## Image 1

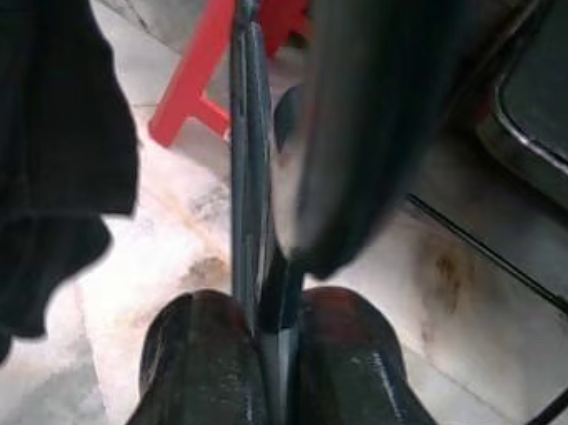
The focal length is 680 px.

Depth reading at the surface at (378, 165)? 68 millimeters
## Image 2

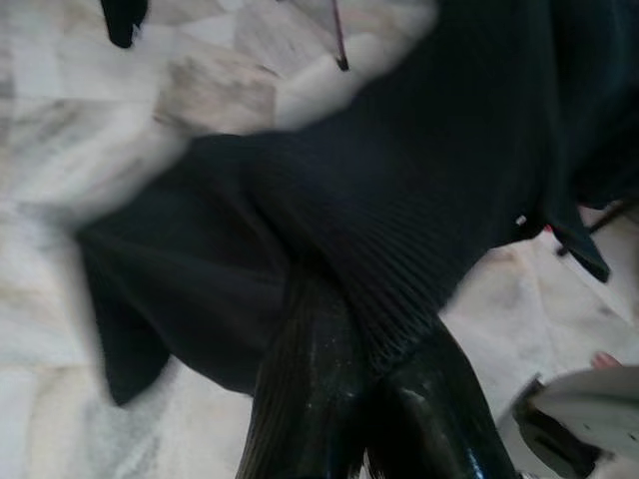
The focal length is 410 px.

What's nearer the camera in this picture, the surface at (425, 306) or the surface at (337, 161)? The surface at (425, 306)
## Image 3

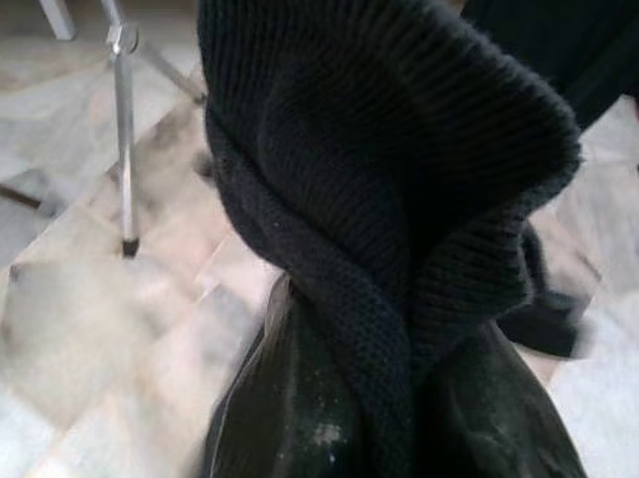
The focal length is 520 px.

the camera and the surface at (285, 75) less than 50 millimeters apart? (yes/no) No
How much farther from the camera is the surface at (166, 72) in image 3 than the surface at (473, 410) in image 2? 924 millimeters
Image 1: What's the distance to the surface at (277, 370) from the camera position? 75 millimeters
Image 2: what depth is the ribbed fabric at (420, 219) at 72 millimeters
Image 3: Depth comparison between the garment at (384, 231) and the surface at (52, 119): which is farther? The surface at (52, 119)
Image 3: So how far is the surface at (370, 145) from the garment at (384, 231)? 11 millimeters
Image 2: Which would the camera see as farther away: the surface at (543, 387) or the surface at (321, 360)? The surface at (543, 387)
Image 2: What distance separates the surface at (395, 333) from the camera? 60 millimeters
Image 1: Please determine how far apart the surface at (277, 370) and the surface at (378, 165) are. 25 millimeters
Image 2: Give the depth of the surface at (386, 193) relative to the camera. 77 millimeters
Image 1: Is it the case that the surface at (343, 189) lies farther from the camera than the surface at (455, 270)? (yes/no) No
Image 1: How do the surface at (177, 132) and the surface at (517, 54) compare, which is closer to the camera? The surface at (517, 54)
